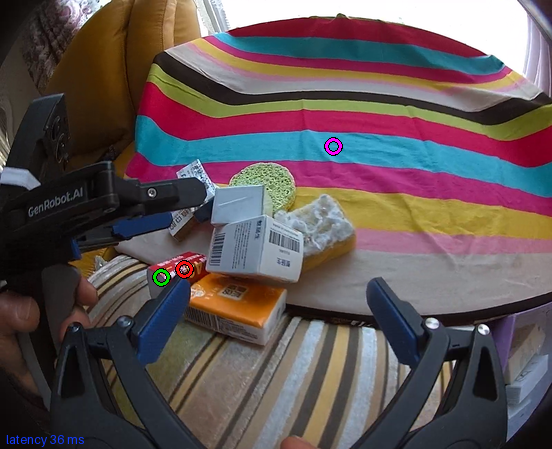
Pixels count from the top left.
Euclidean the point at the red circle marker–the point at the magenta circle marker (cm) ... 22.5
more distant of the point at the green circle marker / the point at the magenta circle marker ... point at the magenta circle marker
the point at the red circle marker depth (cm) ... 15.8
